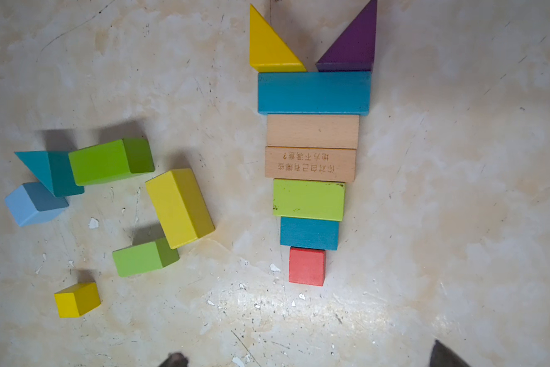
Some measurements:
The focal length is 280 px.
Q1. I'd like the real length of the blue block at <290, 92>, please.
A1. About 8.9cm.

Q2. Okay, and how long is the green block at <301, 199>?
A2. About 5.9cm.

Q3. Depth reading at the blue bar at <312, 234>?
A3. About 23.6cm.

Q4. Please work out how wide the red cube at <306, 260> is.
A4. About 3.1cm.

